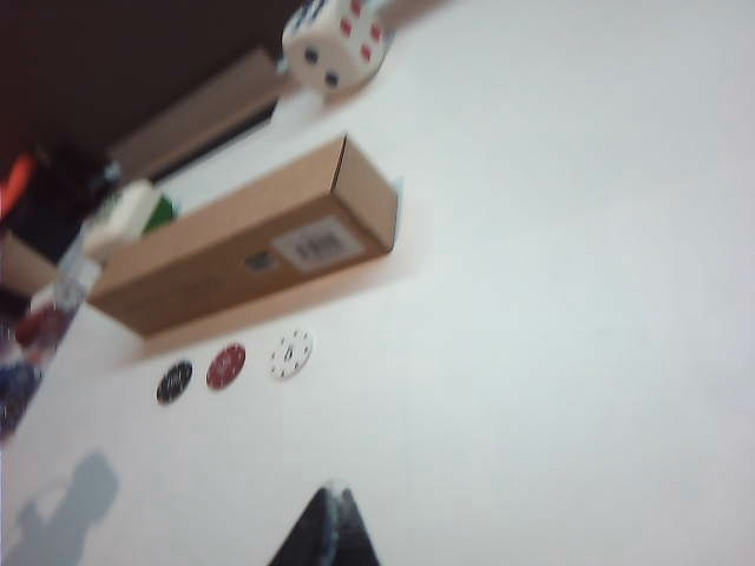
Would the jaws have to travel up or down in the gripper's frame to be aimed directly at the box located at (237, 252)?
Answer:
down
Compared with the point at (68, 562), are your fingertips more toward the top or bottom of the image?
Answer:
top
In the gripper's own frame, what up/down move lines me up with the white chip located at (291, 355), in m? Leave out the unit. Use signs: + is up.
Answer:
-0.157
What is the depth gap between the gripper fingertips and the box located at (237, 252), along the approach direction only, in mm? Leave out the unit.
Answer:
289
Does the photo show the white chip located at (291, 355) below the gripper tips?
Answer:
no
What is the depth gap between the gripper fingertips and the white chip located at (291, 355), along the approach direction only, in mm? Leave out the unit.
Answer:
227
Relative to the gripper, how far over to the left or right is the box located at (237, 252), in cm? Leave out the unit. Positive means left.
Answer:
10.7
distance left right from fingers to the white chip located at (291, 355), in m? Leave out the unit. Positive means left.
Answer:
0.060
